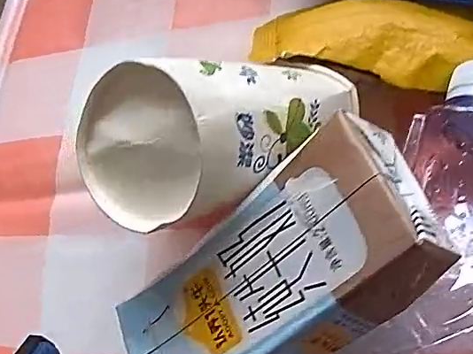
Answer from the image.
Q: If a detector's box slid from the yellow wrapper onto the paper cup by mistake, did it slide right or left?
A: left
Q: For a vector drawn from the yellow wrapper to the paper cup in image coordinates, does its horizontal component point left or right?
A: left
